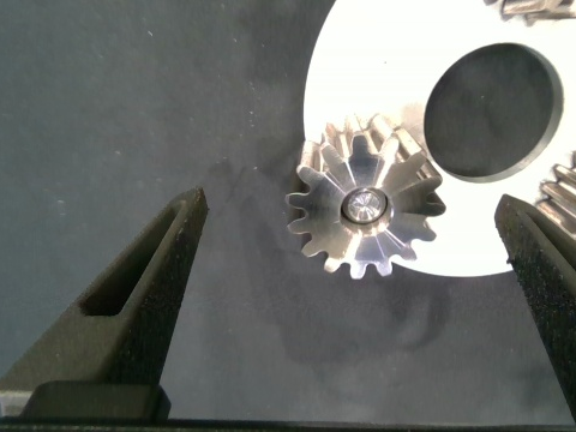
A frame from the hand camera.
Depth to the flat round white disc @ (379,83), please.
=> 13.8 centimetres
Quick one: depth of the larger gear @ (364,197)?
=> 11.3 centimetres
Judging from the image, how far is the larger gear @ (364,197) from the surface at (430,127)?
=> 5.7 centimetres
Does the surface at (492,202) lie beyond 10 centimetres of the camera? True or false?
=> true
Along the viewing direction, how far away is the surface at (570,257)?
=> 9.1 centimetres
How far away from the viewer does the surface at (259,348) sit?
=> 20.2 centimetres
